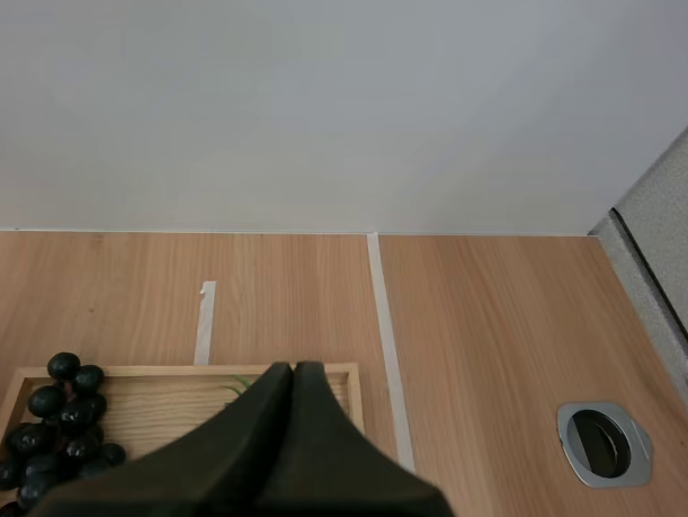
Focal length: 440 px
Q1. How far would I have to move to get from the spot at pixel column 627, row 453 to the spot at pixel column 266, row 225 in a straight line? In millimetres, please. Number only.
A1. 389

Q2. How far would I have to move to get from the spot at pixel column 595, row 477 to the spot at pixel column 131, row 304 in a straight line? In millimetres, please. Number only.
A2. 424

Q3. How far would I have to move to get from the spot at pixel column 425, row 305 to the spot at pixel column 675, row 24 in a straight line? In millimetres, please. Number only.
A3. 289

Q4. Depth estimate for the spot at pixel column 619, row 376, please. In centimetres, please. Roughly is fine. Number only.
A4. 41

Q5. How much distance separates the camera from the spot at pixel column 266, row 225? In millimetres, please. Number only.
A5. 449

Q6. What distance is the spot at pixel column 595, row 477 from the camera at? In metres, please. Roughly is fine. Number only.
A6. 0.35

